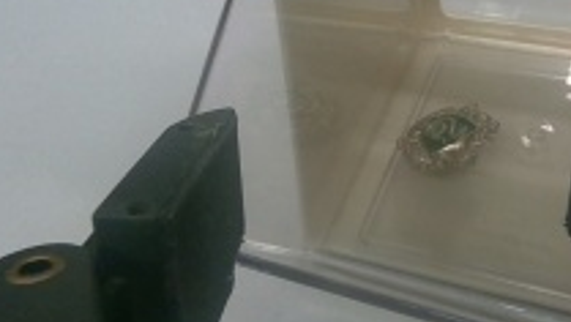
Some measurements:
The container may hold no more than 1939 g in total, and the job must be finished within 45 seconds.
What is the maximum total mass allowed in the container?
The container may hold at most 1939 g.
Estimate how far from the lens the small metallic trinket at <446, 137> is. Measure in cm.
Its depth is about 22.3 centimeters.
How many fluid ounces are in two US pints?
32 fluid ounces
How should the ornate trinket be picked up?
Grip it gently by its outer edges so that the decorative rim and center are not damaged.
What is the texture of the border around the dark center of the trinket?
The border looks bumpy and ornate, with a sparkly metallic finish.
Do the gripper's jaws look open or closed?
They look open.
